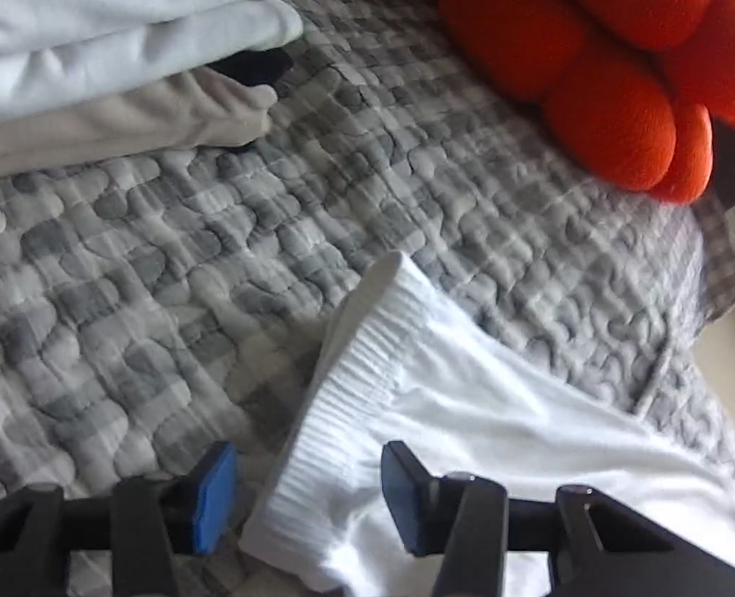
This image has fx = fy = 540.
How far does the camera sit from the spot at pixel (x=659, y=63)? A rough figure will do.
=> I'd say 14in.
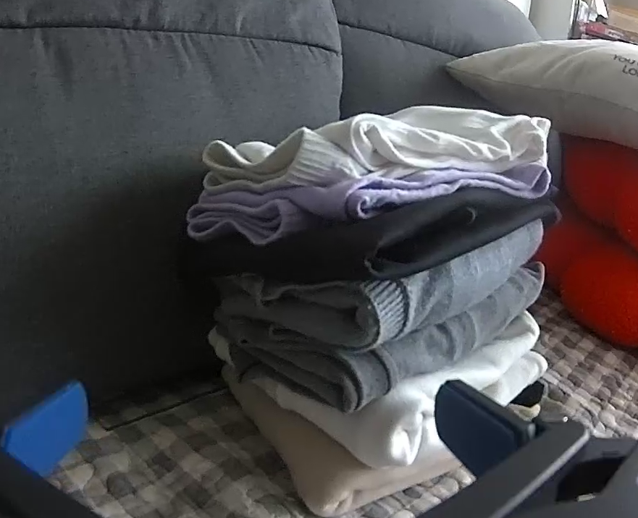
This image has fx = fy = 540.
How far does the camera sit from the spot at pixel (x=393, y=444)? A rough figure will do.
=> I'd say 10in.
